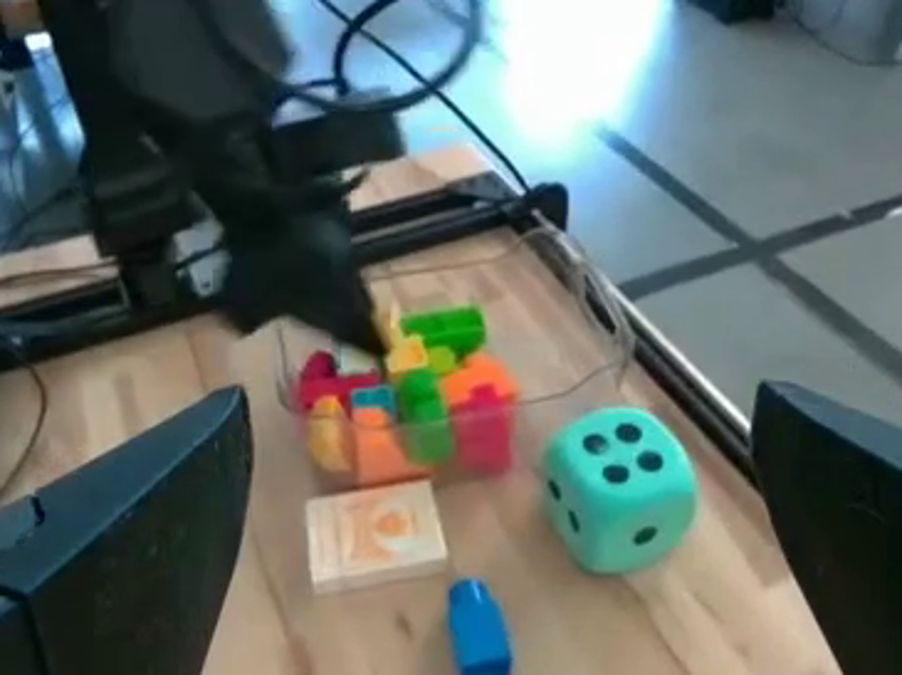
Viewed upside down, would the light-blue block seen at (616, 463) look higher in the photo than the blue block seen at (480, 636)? No
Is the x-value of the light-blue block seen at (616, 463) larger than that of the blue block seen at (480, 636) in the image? Yes
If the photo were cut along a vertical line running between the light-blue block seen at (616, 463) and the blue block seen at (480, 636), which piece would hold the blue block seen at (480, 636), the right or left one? Left
